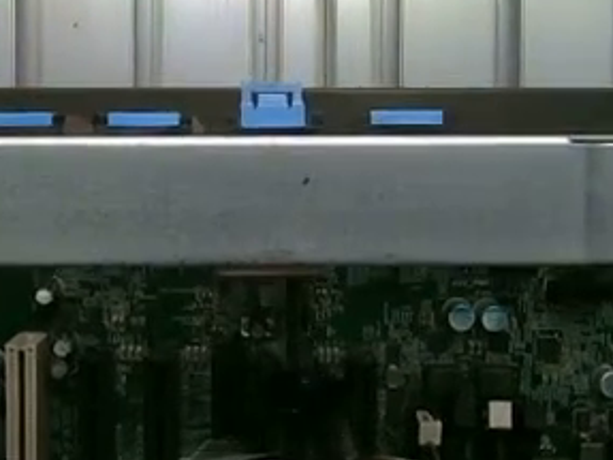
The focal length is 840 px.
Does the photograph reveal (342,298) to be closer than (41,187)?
No

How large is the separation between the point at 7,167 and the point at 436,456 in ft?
0.611

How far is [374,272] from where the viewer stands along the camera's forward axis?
264 mm

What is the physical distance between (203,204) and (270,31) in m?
0.178

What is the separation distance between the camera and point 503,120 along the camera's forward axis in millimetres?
263

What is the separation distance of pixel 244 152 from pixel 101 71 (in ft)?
0.594

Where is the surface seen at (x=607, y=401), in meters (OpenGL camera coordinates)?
(0.092, -0.052, -0.270)

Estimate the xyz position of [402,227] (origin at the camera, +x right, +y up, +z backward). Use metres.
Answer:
(0.012, 0.000, -0.110)

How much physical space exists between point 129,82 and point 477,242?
18.9 centimetres

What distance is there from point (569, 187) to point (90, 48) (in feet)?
0.660

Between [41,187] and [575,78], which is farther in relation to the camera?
[575,78]

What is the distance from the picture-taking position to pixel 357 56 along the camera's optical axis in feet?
0.909

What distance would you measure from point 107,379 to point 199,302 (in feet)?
0.122

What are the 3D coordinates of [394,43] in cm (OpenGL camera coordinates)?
(2.9, 6.2, -27.8)

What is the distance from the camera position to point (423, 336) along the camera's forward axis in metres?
0.266

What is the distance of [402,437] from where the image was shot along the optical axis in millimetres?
268

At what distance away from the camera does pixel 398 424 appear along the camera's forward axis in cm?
26.8

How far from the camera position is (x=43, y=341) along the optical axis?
25.6 cm

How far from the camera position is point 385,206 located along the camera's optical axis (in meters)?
0.110

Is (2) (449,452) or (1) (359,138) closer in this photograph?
(1) (359,138)

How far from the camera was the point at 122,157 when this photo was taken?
0.354 ft
